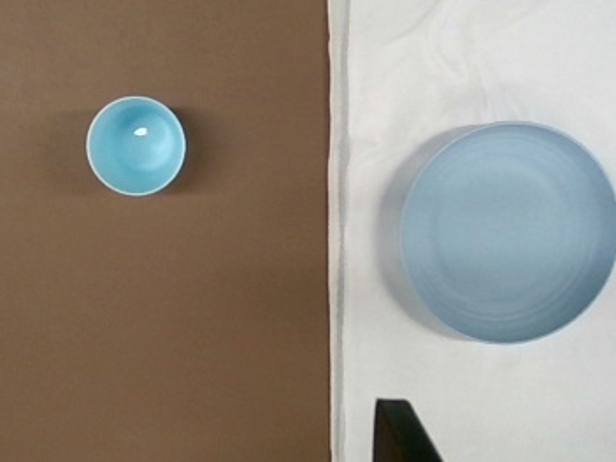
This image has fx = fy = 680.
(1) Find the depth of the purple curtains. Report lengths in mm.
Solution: No purple curtains in view, so I can't say.
